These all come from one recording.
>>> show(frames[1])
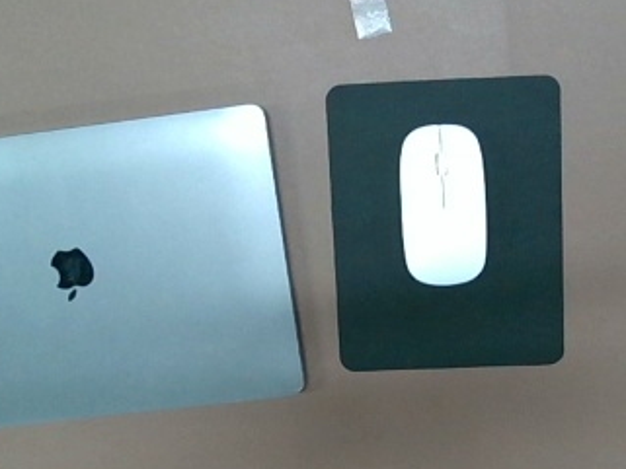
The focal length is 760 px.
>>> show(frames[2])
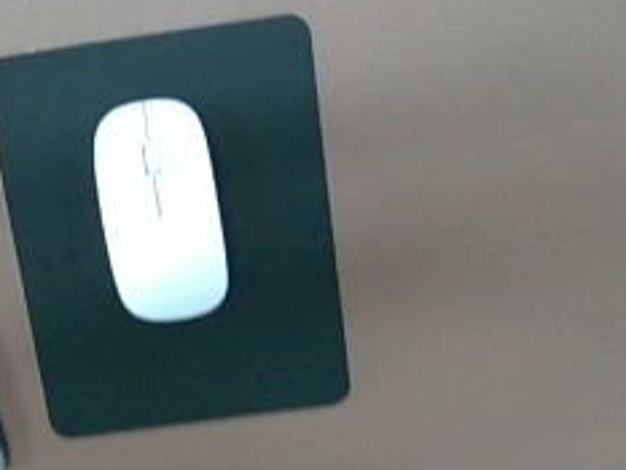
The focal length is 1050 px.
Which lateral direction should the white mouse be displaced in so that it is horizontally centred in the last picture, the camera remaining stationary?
Right.

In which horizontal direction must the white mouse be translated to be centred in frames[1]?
Left.

